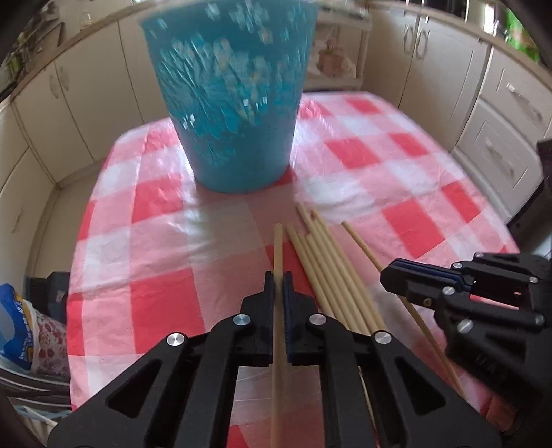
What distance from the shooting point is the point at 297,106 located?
15.1 cm

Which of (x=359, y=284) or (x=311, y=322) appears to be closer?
(x=311, y=322)

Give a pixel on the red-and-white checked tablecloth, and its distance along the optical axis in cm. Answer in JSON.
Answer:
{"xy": [166, 310], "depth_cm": 12.4}

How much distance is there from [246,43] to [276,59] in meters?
0.024

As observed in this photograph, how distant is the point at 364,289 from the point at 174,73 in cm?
18.5

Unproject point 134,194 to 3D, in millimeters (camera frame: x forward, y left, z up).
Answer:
(185, 146, 31)

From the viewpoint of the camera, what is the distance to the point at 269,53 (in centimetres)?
9.0

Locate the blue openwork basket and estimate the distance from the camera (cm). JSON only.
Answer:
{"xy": [235, 103], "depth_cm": 11.1}

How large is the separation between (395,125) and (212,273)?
1.114 ft

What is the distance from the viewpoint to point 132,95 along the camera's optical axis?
665mm

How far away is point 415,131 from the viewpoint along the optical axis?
0.902 feet

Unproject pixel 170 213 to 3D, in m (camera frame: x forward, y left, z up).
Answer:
(0.173, 0.093, 0.010)

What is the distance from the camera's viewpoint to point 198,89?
98 millimetres

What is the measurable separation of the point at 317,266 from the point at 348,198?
7.7cm

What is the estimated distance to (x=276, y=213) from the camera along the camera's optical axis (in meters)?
0.176

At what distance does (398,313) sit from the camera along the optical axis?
0.407 feet

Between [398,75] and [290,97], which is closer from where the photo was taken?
[290,97]

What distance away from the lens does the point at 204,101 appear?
0.349 feet

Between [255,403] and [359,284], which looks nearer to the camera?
[255,403]
